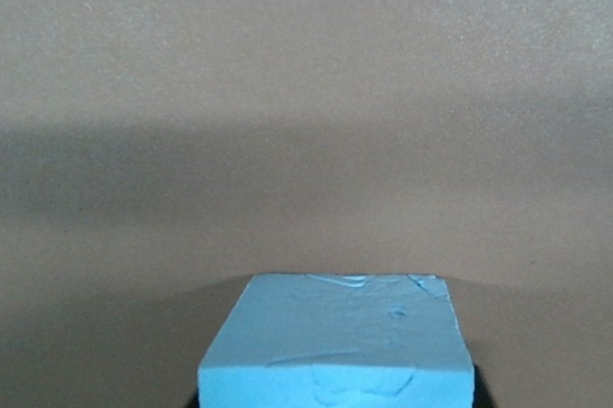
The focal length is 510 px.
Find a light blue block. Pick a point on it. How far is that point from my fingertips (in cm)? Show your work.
Where the fingertips would meet: at (346, 386), depth ≈ 16.4 cm
Light blue block: at (338, 377), depth ≈ 10.9 cm
Ahead = object depth − fingertip depth = 10.9 − 16.4 = -5.5 cm
Right of the fingertips ≈ 0.2 cm
Down from the fingertips ≈ -2.2 cm
Distance = √(ahead² + right² + down²) = √((-5.5)² + 0.2² + (-2.2)²) = 5.9 cm
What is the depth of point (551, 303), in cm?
16.7
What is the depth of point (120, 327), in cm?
16.5
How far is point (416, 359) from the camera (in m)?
0.114
